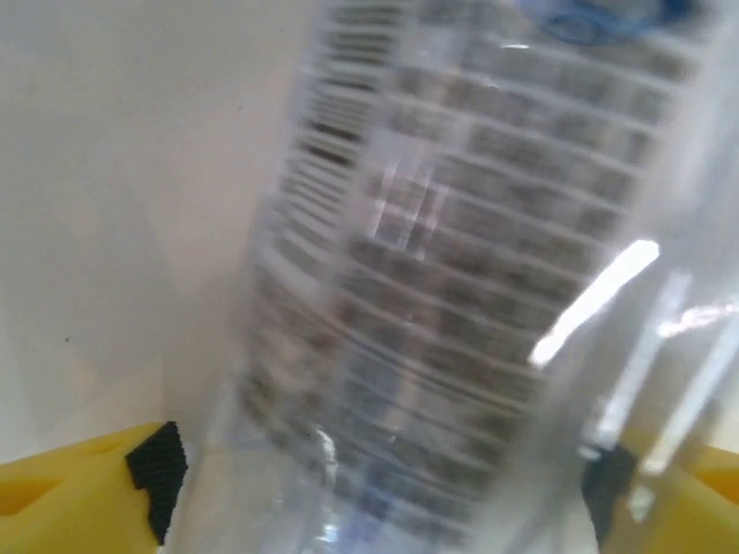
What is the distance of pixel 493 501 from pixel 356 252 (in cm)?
5.8

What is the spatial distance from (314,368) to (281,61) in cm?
5.8

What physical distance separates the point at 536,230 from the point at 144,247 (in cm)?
7.4

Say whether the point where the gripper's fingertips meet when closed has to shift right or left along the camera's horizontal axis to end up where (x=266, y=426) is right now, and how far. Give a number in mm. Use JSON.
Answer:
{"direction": "left", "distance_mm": 24}

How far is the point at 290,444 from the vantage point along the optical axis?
9.7 centimetres

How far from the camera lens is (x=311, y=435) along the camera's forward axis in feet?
0.314

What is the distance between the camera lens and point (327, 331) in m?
0.091

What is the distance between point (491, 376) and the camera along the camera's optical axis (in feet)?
0.295

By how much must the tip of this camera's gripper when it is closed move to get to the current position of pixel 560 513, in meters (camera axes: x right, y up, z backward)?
(0.039, -0.016, -0.002)

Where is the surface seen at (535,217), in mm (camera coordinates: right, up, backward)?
(30, 11, -83)

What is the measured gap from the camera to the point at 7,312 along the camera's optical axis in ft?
0.310

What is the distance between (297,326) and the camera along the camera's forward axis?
0.092 metres

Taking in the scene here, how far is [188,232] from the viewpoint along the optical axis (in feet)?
0.282

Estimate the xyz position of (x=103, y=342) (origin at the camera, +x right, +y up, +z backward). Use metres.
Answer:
(-0.056, -0.014, -0.094)

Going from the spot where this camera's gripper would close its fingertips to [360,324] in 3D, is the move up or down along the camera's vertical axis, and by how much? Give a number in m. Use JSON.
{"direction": "up", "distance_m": 0.025}

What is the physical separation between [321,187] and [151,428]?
57mm

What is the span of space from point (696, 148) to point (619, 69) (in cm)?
2.0

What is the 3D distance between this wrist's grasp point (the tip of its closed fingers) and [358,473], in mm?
7

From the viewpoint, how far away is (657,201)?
0.270ft

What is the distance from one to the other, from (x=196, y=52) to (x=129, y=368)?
0.064m

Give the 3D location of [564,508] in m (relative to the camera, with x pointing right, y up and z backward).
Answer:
(0.041, -0.049, -0.096)

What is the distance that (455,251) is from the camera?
86 millimetres
